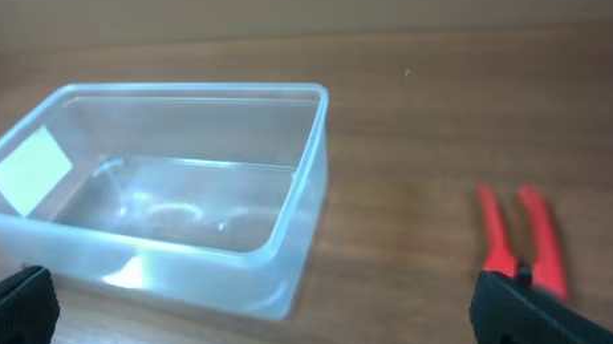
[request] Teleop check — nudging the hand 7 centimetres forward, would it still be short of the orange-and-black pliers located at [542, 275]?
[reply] Yep
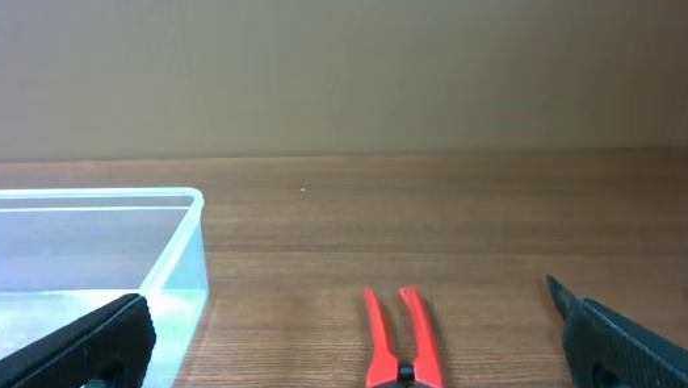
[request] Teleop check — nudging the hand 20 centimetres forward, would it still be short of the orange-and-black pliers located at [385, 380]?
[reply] Nope
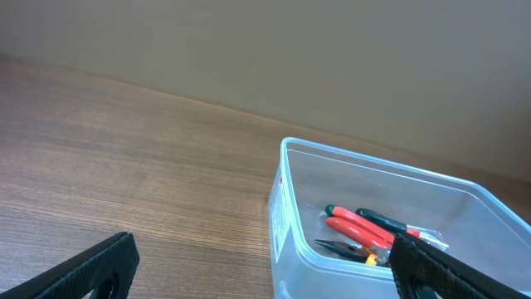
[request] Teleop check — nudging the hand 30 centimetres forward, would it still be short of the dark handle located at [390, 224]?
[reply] Nope
